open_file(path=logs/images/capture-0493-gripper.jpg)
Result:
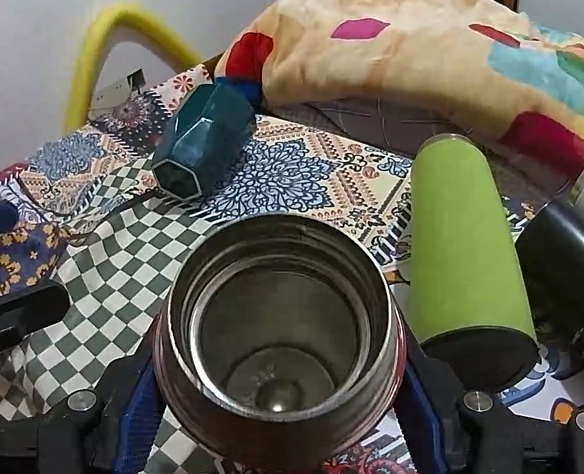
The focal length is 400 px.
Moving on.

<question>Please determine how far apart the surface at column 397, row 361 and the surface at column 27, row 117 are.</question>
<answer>About 50.8 inches.</answer>
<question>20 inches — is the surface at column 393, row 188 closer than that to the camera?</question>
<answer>Yes.</answer>
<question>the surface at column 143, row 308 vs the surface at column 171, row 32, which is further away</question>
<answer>The surface at column 171, row 32.</answer>
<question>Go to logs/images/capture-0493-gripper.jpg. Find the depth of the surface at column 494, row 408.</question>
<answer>About 2.8 inches.</answer>
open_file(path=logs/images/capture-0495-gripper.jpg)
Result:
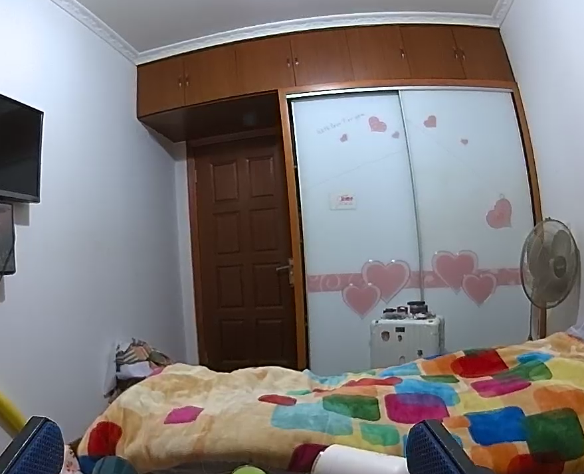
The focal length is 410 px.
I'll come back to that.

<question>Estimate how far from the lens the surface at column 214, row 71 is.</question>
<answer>About 103.8 inches.</answer>
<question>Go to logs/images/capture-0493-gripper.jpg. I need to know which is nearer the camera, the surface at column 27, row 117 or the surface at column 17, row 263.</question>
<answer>The surface at column 17, row 263.</answer>
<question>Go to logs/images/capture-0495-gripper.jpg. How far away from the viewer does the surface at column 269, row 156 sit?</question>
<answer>About 125.4 inches.</answer>
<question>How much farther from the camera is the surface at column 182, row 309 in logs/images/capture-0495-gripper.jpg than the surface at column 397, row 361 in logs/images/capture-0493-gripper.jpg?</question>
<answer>118.7 inches.</answer>
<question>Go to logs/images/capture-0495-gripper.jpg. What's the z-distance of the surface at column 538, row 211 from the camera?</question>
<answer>About 87.8 inches.</answer>
